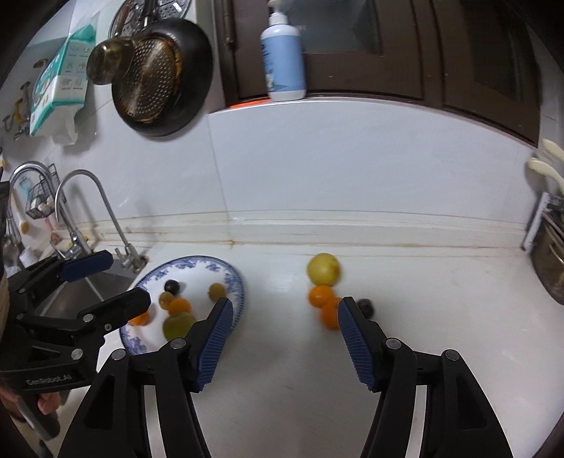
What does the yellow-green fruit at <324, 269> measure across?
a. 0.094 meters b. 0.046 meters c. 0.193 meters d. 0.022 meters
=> b
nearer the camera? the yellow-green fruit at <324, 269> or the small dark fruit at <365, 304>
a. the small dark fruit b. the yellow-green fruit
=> a
